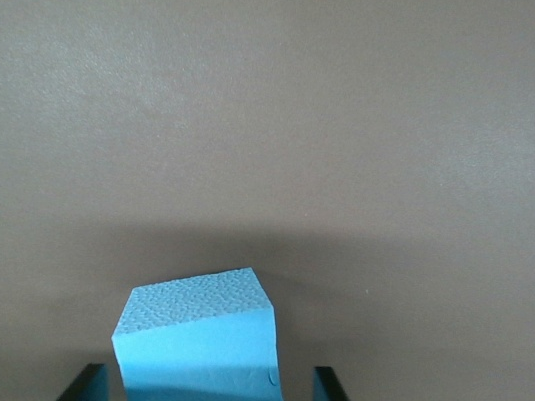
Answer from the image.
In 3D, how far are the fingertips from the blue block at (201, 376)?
2.7 centimeters
